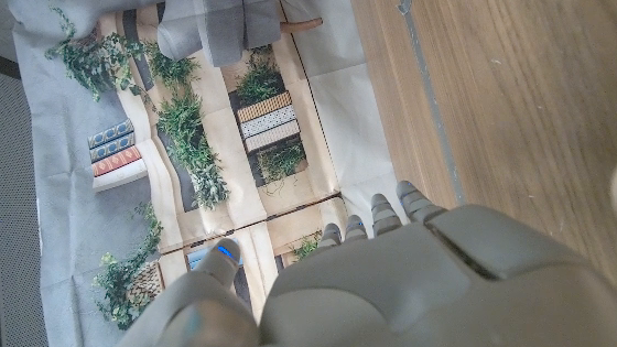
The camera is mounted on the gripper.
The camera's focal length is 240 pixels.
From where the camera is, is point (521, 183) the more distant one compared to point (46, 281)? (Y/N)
N
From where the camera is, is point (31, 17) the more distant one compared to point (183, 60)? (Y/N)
Y
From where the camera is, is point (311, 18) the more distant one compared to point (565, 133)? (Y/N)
Y
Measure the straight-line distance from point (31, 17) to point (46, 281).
about 657 millimeters
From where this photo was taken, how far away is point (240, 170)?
about 559 millimeters
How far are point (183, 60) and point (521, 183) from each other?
about 645 millimeters
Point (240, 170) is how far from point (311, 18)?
about 380 millimeters
